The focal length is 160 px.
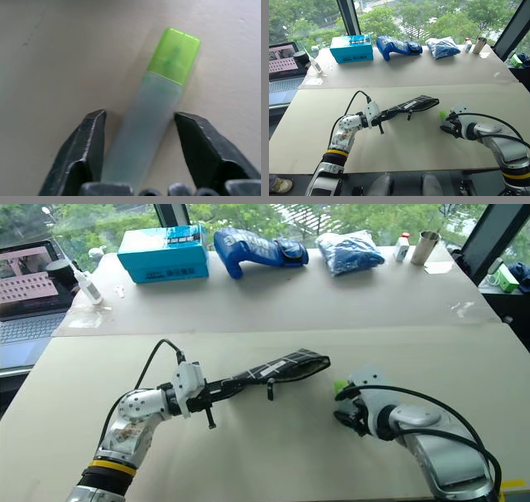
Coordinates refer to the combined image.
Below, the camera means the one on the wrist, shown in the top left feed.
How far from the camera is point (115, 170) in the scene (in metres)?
0.09

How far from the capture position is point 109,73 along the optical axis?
0.11 metres

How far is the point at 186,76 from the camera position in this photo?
97 millimetres

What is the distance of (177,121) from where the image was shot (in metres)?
0.10

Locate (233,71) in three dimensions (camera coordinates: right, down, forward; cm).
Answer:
(7.0, -1.8, 10.5)

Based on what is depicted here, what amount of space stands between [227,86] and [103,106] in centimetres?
8.1

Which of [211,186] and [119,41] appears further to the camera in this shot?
[119,41]

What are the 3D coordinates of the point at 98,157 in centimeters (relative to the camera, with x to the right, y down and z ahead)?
(-1.3, 2.7, 7.2)

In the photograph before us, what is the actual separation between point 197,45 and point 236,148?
0.07 m

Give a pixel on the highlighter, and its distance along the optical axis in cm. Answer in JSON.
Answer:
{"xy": [151, 119], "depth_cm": 9.4}

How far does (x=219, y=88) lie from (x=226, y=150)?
55 mm

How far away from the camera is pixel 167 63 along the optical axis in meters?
0.10

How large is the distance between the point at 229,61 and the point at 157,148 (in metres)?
0.07

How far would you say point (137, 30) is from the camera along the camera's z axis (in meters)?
0.11

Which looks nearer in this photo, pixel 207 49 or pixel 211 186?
pixel 211 186

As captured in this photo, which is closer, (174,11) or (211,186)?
(211,186)

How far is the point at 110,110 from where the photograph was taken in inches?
4.06

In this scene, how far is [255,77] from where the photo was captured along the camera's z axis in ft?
0.34
